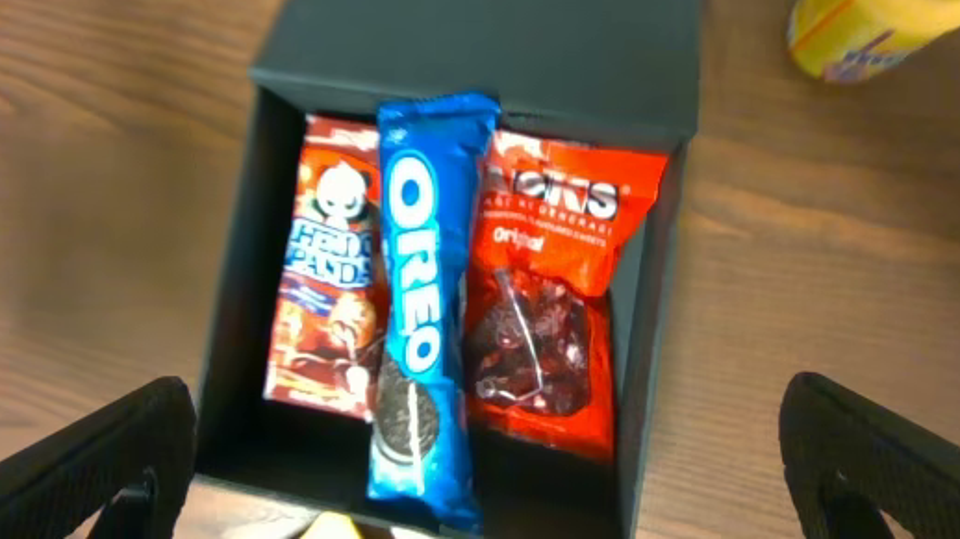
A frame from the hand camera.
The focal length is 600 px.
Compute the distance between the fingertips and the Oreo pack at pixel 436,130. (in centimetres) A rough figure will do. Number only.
17

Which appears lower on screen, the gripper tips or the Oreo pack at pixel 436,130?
the gripper tips

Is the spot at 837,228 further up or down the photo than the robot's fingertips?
up

